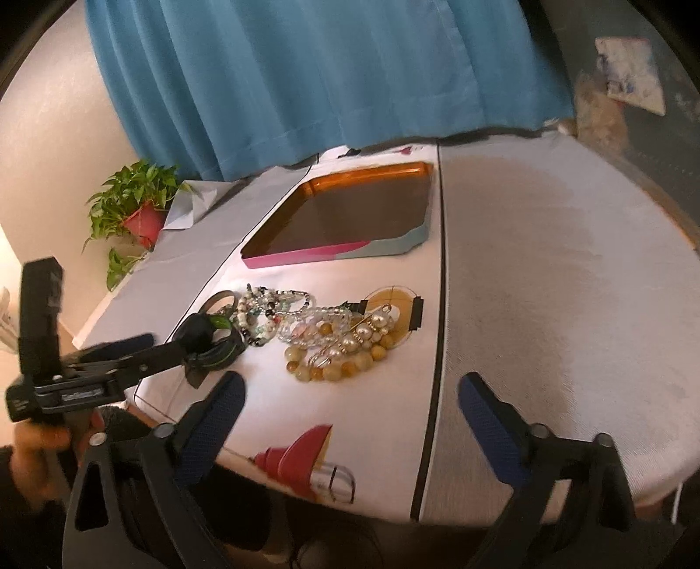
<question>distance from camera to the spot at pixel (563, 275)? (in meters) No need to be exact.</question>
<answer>0.18 m.</answer>
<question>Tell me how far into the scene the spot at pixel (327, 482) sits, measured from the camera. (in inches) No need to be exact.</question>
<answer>5 in.</answer>
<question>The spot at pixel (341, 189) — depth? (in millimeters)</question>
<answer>462 mm.</answer>
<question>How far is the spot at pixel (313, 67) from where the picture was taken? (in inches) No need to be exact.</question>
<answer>19 in.</answer>
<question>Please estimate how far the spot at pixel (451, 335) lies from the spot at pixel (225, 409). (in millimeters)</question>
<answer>150 mm.</answer>
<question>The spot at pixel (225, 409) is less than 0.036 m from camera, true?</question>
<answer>No.</answer>
